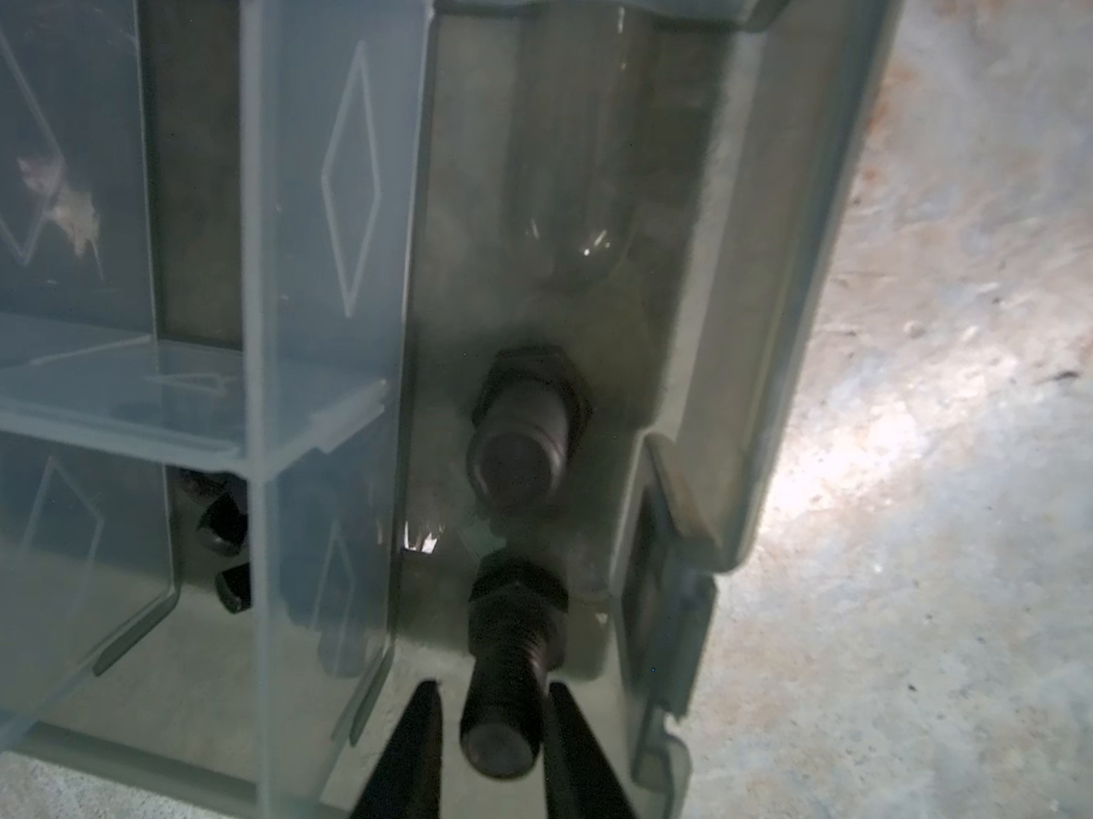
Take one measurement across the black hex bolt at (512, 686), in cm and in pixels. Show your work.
Real size ~ 4.5 cm
Edge pixels: (505, 778), (522, 560)
Apparent size = sqrt((522 - 505)**2 + (778 - 560)**2) = 219 px
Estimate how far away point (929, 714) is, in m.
0.13
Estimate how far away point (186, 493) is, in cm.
13.3
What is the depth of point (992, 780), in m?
0.13
